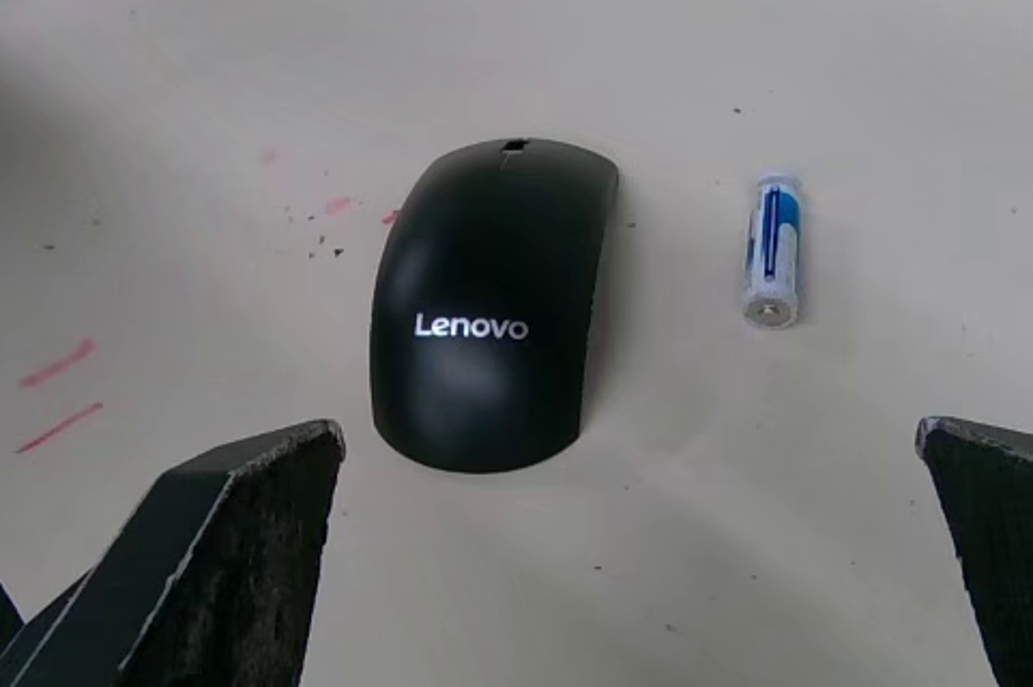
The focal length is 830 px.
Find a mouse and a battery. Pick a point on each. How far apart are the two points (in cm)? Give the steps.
Mouse: pixel (486, 286), depth ≈ 19.4 cm
Battery: pixel (776, 222), depth ≈ 21.8 cm
Offset in the image plane ≈ 7.7 cm
Depth offset = 21.8 − 19.4 = 2.4 cm
Distance = √(offset in the image plane² + depth offset²) = √(7.7² + 2.4²) = 8.1 cm
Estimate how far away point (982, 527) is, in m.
0.088
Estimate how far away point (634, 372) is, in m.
0.207
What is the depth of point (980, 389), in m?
0.194
